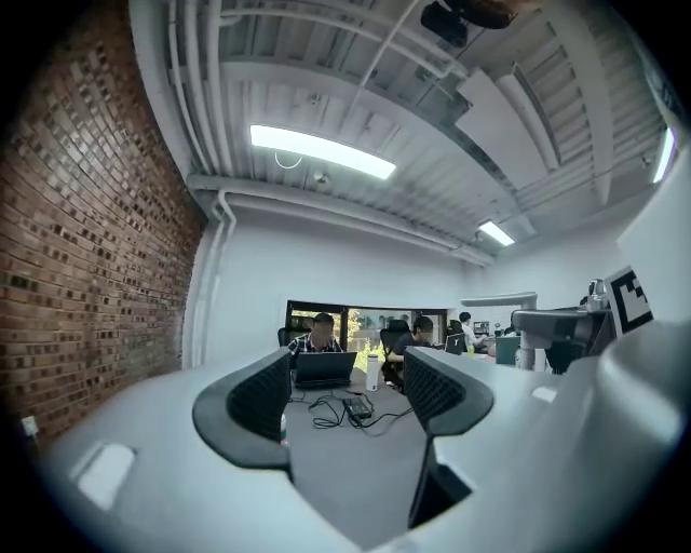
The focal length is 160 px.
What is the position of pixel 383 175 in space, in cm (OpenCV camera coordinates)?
(31.2, -83.2, 126.0)

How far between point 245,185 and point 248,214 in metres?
0.748

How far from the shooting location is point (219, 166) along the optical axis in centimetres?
126.2

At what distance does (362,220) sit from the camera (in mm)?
2194

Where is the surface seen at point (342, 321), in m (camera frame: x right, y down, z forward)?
(-0.076, 0.784, 2.492)

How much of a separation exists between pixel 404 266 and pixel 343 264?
125.0 cm

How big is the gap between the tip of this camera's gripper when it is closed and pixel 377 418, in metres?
0.711

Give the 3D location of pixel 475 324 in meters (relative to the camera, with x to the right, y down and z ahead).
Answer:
(2.618, 1.082, 2.725)

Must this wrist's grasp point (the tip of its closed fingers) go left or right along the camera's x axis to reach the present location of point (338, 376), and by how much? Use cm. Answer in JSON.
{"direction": "left", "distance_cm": 6.5}

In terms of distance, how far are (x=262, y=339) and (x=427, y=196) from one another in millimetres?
3076

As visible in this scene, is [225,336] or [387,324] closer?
[225,336]

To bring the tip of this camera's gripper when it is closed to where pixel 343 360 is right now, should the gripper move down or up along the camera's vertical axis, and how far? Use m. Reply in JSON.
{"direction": "down", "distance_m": 0.476}

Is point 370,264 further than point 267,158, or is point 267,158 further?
point 370,264

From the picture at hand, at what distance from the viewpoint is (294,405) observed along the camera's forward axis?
0.597 metres

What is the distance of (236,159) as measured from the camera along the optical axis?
5.172ft

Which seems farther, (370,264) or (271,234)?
(370,264)

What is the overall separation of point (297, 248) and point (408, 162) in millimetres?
1878

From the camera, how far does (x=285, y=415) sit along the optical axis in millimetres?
510

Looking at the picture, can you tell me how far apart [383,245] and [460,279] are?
2.523 m

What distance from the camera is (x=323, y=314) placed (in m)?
1.284

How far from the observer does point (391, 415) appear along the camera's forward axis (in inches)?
21.75

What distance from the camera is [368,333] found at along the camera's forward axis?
262.9 cm

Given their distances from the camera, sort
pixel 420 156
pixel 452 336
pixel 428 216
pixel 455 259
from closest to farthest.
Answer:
pixel 452 336 < pixel 420 156 < pixel 428 216 < pixel 455 259

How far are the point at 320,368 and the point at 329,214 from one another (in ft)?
5.799

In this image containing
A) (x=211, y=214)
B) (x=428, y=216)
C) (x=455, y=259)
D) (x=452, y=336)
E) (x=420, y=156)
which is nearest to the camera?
(x=452, y=336)

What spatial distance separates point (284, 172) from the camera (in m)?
1.885

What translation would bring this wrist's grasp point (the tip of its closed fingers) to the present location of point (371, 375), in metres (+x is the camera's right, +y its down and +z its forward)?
(0.132, 0.545, 0.726)
